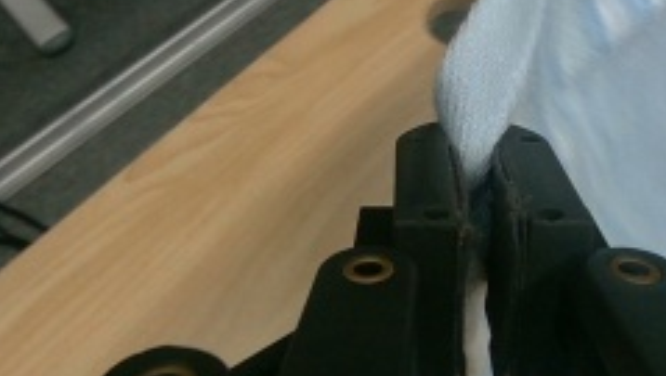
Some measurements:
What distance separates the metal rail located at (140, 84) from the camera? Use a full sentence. The photo places the metal rail located at (140, 84) at a depth of 49.5 inches.
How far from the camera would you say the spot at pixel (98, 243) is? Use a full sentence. In camera coordinates, the spot at pixel (98, 243) has a depth of 15.1 inches.
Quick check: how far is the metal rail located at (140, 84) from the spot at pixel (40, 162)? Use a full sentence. The distance from the metal rail located at (140, 84) to the spot at pixel (40, 162) is 9.2 inches.
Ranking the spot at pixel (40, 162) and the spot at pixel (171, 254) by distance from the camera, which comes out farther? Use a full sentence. As for the spot at pixel (40, 162) and the spot at pixel (171, 254), the farther away is the spot at pixel (40, 162).
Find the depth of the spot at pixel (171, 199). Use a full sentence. From the lens, the spot at pixel (171, 199) is about 15.3 inches away.
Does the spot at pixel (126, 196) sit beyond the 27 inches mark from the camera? No
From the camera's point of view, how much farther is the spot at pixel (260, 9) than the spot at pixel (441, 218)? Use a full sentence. The distance from the camera to the spot at pixel (260, 9) minus the distance to the spot at pixel (441, 218) comes out to 47.4 inches.
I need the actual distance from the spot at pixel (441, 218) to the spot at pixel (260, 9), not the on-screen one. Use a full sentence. The Euclidean distance from the spot at pixel (441, 218) to the spot at pixel (260, 9) measures 50.1 inches.
